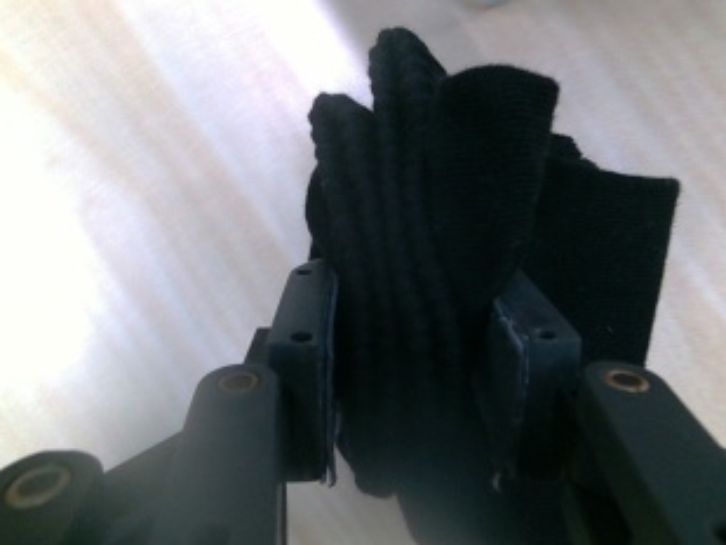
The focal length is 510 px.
Q: Is the folded black cloth at (x=473, y=224) nearer than 15 cm to the camera or not?
A: yes
Q: From the camera's point of view, is point (x=374, y=120) or point (x=12, y=210) farther away?
A: point (x=12, y=210)
Q: Length of the straight line joining point (x=31, y=409) and the folded black cloth at (x=473, y=224)?
A: ~12.5 cm
Q: How long would a straight line from point (x=41, y=36) to point (x=12, y=210) be?
A: ~4.5 cm
